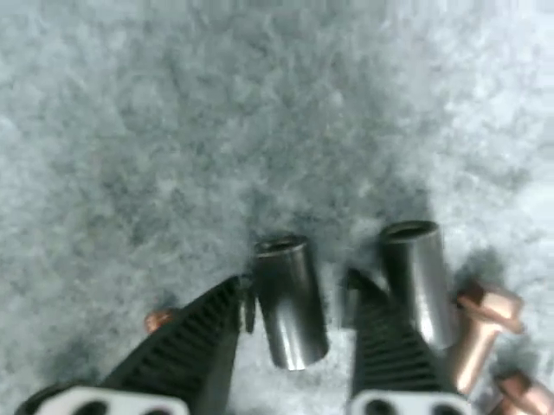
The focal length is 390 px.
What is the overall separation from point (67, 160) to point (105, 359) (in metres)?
0.058

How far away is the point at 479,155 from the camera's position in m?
0.114

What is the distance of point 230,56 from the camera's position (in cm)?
10.4

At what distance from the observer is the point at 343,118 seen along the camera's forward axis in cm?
10.9

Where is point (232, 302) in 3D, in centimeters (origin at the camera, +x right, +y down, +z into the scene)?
(-1.5, 2.5, 10.4)

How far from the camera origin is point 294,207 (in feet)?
0.366

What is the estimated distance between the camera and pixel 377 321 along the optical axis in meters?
0.097

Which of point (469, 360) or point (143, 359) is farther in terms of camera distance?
point (469, 360)

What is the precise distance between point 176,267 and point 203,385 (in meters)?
0.040

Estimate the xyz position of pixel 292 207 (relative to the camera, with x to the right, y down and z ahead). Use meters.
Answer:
(0.001, 0.000, 0.112)

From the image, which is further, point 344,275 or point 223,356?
point 344,275

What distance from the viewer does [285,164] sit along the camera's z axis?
0.109m

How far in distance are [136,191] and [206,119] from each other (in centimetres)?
2.8

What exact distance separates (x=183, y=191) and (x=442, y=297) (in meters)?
0.077

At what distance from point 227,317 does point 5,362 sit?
0.069 m

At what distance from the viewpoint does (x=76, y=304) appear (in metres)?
0.111

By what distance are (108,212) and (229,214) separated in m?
0.033

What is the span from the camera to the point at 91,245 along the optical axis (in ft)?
0.356

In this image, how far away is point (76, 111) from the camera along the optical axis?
0.337 feet

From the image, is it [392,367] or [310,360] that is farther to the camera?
[310,360]

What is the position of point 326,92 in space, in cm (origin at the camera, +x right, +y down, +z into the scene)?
(1.1, -3.2, 10.7)
